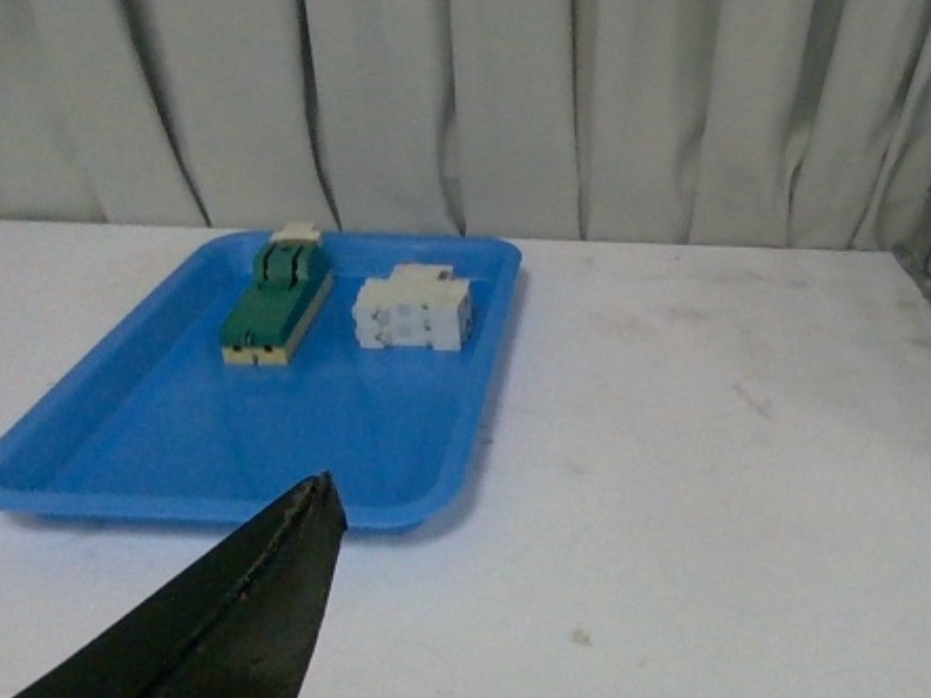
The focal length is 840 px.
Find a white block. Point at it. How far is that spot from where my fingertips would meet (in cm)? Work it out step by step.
Where the fingertips would meet: pixel (666, 484), depth ≈ 10.2 cm
White block: pixel (416, 309), depth ≈ 58.9 cm
Forward = object depth - fingertip depth = 58.9 - 10.2 = 48.7 cm
Right of the fingertips ≈ -13.3 cm
Down from the fingertips ≈ -2.0 cm
Distance = sqrt(forward^2 + right^2 + down^2) = sqrt(48.7^2 + (-13.3)^2 + (-2.0)^2) = 50.5 cm
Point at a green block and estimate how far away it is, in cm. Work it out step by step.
Pixel: (275, 304)
Edge pixels: (249, 285), (315, 318)
Size in pixels = sqrt((315 - 249)^2 + (318 - 285)^2) = 74 px
Real size ≈ 5.5 cm
Depth = focal length * real size / size in pixels = 840 * 5.5 / 74 = 62.4 cm
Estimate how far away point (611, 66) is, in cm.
64.8
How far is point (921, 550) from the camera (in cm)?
44.2
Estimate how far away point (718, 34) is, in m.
0.635
